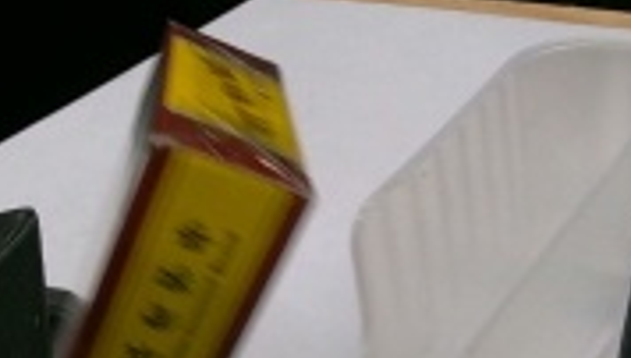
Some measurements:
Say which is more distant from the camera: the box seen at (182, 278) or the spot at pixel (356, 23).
The spot at pixel (356, 23)
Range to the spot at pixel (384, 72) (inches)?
19.5 in
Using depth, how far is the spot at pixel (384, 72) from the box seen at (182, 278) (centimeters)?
40.4 cm
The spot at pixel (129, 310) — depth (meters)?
0.104 m
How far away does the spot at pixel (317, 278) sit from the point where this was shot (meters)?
0.337 m
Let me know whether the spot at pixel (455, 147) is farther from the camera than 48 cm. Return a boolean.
False
